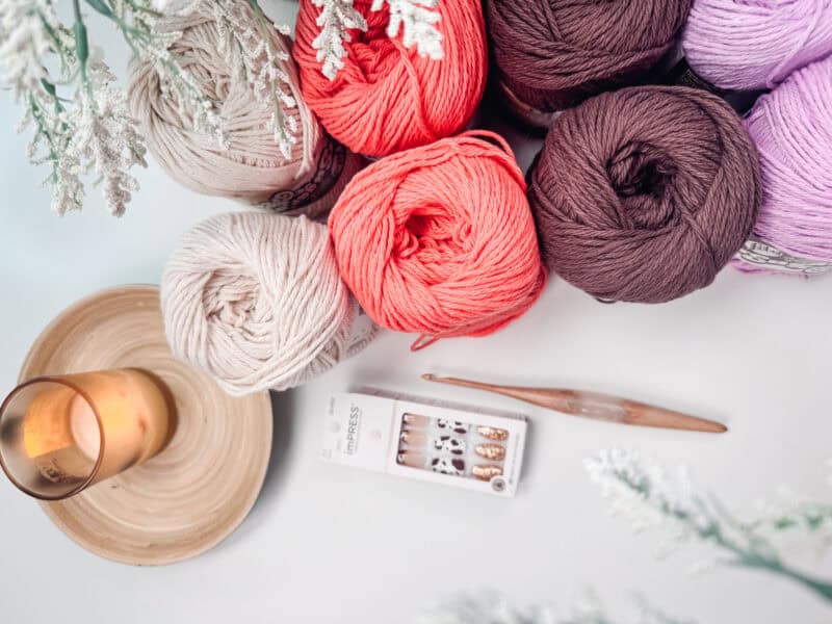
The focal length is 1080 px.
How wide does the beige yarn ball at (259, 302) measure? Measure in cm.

About 10.7 cm, judging by the image.

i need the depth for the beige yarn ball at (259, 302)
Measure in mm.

Close to 537 mm.

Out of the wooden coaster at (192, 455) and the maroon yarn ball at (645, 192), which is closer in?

That would be the maroon yarn ball.

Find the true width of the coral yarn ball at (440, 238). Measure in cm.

Approximately 10.1 cm.

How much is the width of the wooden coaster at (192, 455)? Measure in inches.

Around 6.4 in, I'd say.

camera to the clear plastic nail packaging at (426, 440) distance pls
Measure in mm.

625 mm, roughly.

